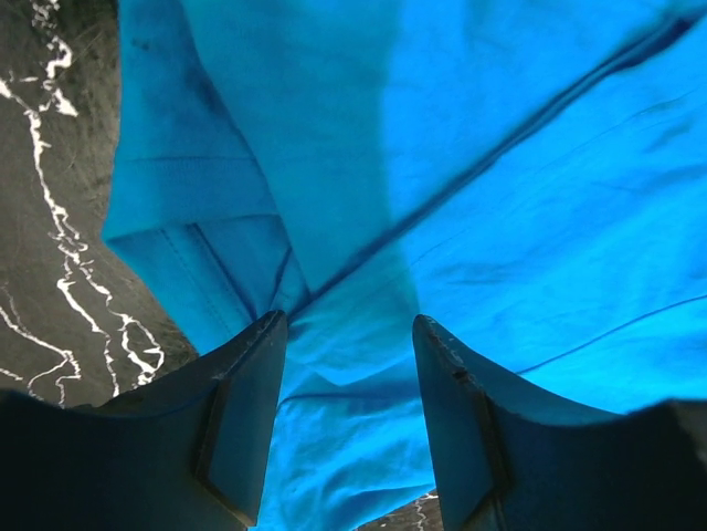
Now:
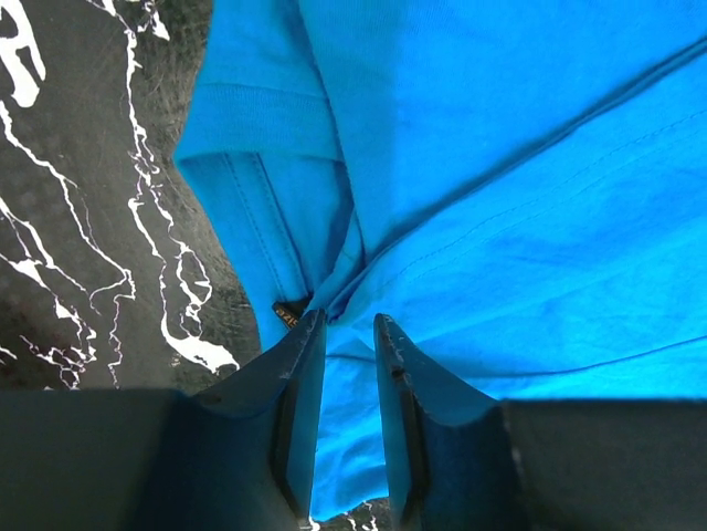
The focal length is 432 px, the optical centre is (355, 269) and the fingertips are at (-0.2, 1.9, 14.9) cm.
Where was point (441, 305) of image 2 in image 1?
[394, 337]
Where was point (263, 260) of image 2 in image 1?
[213, 319]
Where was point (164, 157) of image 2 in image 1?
[90, 234]
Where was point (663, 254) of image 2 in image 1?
[591, 255]
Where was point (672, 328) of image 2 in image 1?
[607, 316]
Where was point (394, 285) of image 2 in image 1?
[346, 324]
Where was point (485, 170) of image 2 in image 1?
[419, 206]
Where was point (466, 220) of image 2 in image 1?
[407, 255]
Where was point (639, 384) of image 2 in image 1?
[585, 371]
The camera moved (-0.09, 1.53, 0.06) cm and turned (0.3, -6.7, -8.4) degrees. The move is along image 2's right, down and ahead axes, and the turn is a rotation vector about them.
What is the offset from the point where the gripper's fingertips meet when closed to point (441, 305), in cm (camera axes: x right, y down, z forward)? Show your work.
Same point in image 1: (394, 337)
Lens distortion: small
Corrected for the turn = (394, 337) rotated by (-0.3, 6.7, 8.4) degrees = (435, 349)
Disparity in y = 349 - 305 = 44 px
Pixels from centre = 349 - 269 = 80 px
Depth = (focal length · move down - pixels from centre · move ahead) / disparity = (432 · 1.53 - 80 · 0.06) / 44 = (660.96 - 4.8) / 44 = 656.16 / 44 = 14.9 cm
Right of the camera = (x - centre x) · depth / focal length = (441 - 355) · 14.9 / 432 = 3.0 cm
Down from the camera = (y - centre y) · depth / focal length = (305 - 269) · 14.9 / 432 = 1.2 cm
Offset = (right, down, depth) - fingertips = (3.0, 1.2, 14.9) - (-0.2, 1.9, 14.9) = (3.2, -0.7, 0.0) cm
Between the fingers? maybe
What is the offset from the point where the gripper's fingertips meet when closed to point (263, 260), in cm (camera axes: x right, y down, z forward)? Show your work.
Same point in image 1: (213, 319)
Lens distortion: small
Corrected for the turn = (213, 319) rotated by (-0.3, 6.7, 8.4) degrees = (261, 303)
Disparity in y = 303 - 260 = 43 px
Pixels from centre = 303 - 269 = 34 px
Depth = (focal length · move down - pixels from centre · move ahead) / disparity = (432 · 1.53 - 34 · 0.06) / 43 = (660.96 - 2.04) / 43 = 658.92 / 43 = 15.3 cm
Right of the camera = (x - centre x) · depth / focal length = (263 - 355) · 15.3 / 432 = -3.3 cm
Down from the camera = (y - centre y) · depth / focal length = (260 - 269) · 15.3 / 432 = -0.3 cm
Offset = (right, down, depth) - fingertips = (-3.3, -0.3, 15.3) - (-0.2, 1.9, 14.9) = (-3.1, -2.2, 0.4) cm
Between the fingers? no
